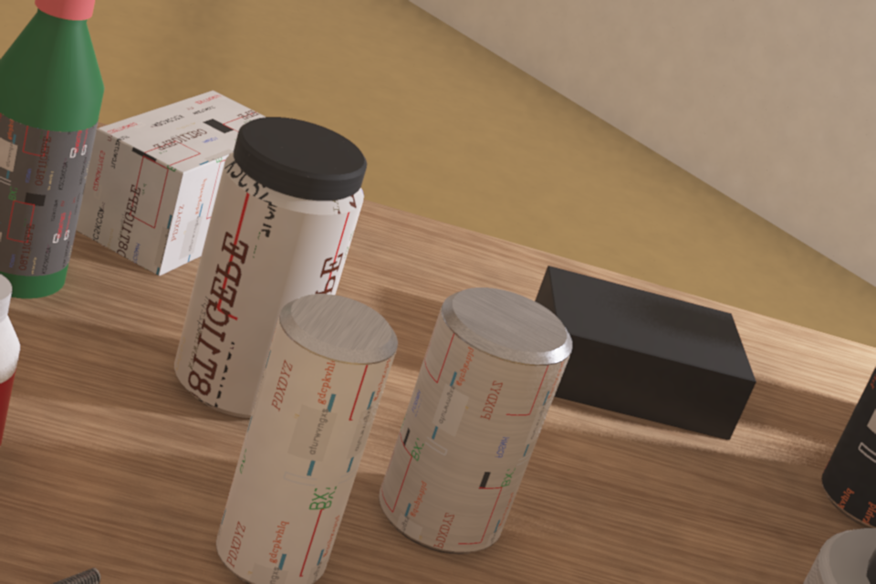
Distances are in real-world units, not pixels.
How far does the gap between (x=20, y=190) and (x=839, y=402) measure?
0.557 meters

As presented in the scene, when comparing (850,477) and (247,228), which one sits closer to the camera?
(247,228)

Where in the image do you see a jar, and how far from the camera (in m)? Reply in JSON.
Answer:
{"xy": [266, 251], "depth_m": 0.779}

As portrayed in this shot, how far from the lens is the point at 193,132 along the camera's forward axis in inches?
37.71

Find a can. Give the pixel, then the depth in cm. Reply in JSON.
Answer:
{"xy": [474, 419], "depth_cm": 73.8}

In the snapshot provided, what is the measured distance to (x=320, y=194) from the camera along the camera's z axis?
77.0 cm

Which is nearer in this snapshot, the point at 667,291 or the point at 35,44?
the point at 35,44

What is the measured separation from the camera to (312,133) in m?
0.807

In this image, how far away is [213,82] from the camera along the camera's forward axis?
3348 mm

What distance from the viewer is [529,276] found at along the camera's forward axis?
1.086 meters

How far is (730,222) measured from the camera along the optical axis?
3514mm

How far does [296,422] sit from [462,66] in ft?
10.841

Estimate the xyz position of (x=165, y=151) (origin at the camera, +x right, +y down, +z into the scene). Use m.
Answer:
(-0.161, -0.083, 0.923)

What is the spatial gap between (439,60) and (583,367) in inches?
119.17

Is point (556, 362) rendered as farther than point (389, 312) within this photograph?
No

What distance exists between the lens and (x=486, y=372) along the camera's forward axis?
2.384 feet

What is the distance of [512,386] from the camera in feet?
2.393

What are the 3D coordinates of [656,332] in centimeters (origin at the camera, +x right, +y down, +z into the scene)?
(13.5, 2.5, 96.1)

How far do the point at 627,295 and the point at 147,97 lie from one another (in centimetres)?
233.1
